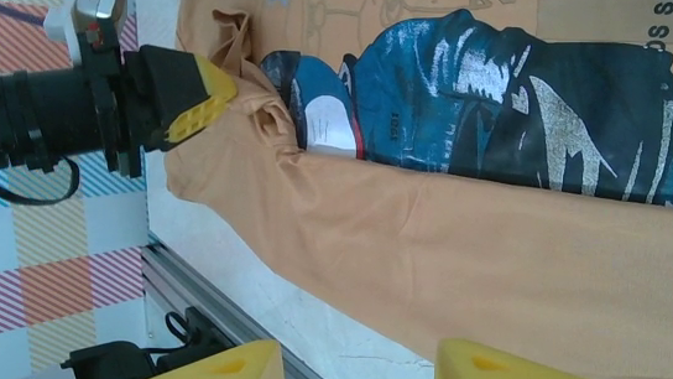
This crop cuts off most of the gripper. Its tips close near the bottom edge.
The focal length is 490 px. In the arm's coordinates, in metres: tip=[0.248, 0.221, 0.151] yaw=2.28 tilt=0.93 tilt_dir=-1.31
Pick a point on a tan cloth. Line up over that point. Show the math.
Tan cloth: at (625, 296)
Where the gripper would land: (646, 246)
Error right in the image: about -0.008 m
Error up in the image: about -0.021 m
Image right, in the arm's axes = (cos(yaw), sin(yaw)) = (cos(2.28), sin(2.28)) = (-0.651, 0.759)
Image up, in the arm's axes = (-sin(yaw), cos(yaw)) = (-0.759, -0.651)
Move = error right * image right + error up * image up = -0.008 * (-0.651, 0.759) + (-0.021) * (-0.759, -0.651) = (0.021, 0.008) m
New position = tip + move = (0.248, 0.221) + (0.021, 0.008) = (0.269, 0.229) m
Length of the move = sqrt(0.021^2 + 0.008^2) = 0.022 m
Lined up before the move (within 0.02 m)? 0.022 >= 0.02, so no
